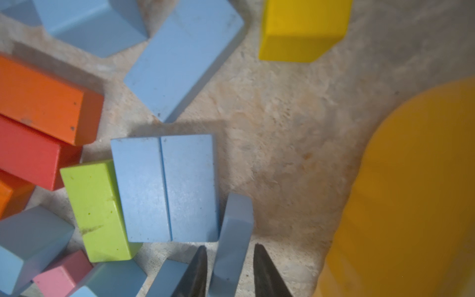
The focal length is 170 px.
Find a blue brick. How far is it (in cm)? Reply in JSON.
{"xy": [234, 226], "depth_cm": 8.4}
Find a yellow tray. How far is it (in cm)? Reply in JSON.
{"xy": [410, 192], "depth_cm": 5.8}
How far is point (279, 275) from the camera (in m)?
0.070
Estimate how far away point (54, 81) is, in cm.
8.9
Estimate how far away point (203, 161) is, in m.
0.092
